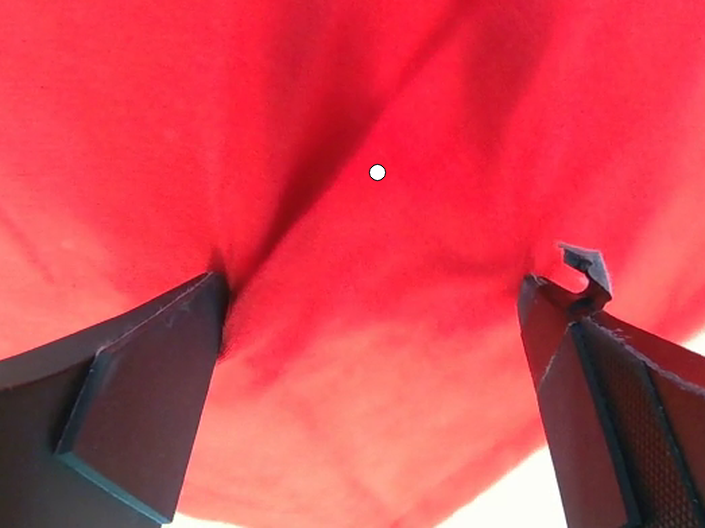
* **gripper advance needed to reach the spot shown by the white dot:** 1.3cm
